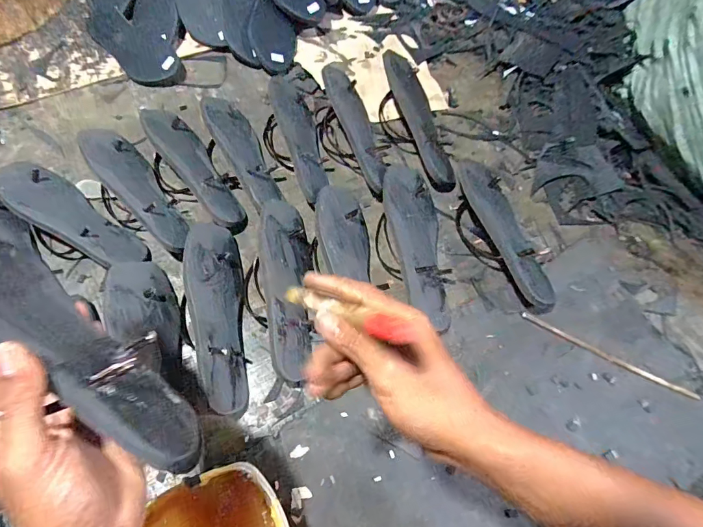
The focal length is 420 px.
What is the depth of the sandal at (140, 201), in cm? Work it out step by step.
Opposite edges: (81, 131), (184, 245)
Real span ≈ 23.4 cm
Span in pixels = sqrt((184 - 81)^2 + (245 - 131)^2) = 154 px
Distance = focal length * real span / span in pixels = 420 * 23.4 / 154 = 63.8 cm
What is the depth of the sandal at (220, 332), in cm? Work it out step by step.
Opposite edges: (210, 222), (220, 414)
Real span ≈ 25.7 cm
Span in pixels = sqrt((220 - 210)^2 + (414 - 222)^2) = 192 px
Distance = focal length * real span / span in pixels = 420 * 25.7 / 192 = 56.2 cm
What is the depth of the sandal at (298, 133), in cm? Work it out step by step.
Opposite edges: (271, 78), (316, 201)
Real span ≈ 21.5 cm
Span in pixels = sqrt((316 - 271)^2 + (201 - 78)^2) = 131 px
Distance = focal length * real span / span in pixels = 420 * 21.5 / 131 = 68.9 cm
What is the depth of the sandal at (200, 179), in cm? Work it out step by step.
Opposite edges: (144, 109), (243, 230)
Real span ≈ 24.4 cm
Span in pixels = sqrt((243 - 144)^2 + (230 - 109)^2) = 156 px
Distance = focal length * real span / span in pixels = 420 * 24.4 / 156 = 65.7 cm
